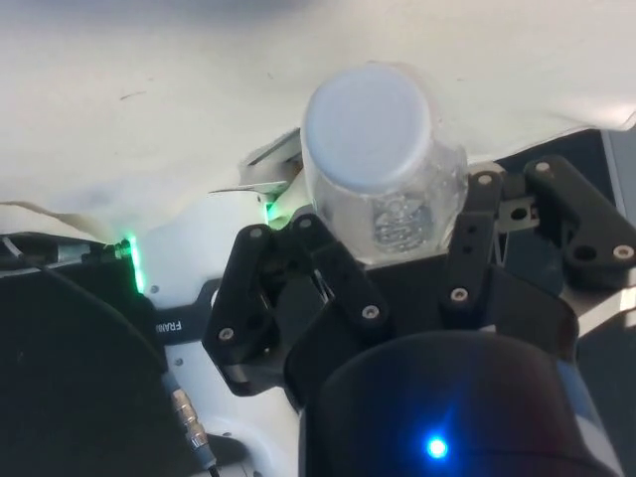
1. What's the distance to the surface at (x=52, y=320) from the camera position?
about 83.0cm
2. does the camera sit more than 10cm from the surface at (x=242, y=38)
yes
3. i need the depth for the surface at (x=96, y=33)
about 25.9cm
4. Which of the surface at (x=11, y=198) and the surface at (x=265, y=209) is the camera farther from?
the surface at (x=265, y=209)
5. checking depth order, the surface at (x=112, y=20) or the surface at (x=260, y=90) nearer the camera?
the surface at (x=112, y=20)
